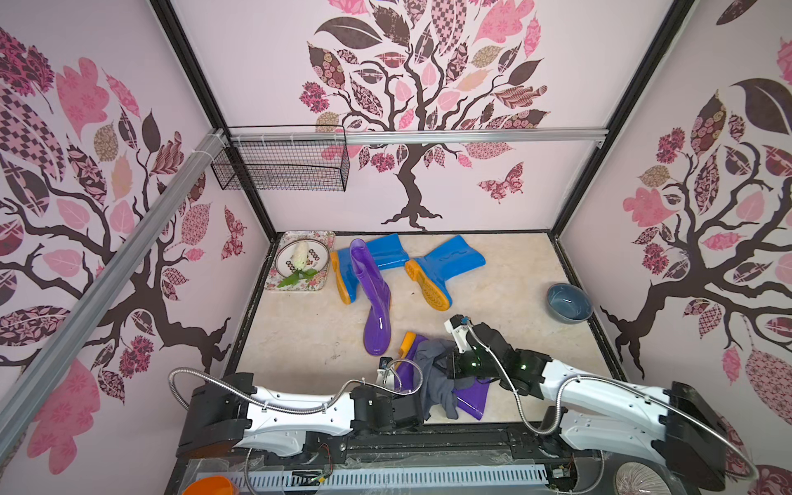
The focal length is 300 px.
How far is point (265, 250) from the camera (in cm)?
123.7
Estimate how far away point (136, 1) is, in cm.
66.6
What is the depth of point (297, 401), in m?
0.48
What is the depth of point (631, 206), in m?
0.88
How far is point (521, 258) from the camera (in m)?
1.16
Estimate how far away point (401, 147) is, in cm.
100.2
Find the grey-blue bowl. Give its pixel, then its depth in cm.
(566, 303), 100.5 cm
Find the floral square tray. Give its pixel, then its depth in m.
(300, 261), 1.083 m
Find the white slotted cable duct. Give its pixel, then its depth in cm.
(262, 481), 70.8 cm
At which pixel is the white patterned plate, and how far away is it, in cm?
(318, 256), 113.9 cm
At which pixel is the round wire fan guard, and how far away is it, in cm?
(635, 477), 69.0 cm
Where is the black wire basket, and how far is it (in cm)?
(288, 154), 94.8 cm
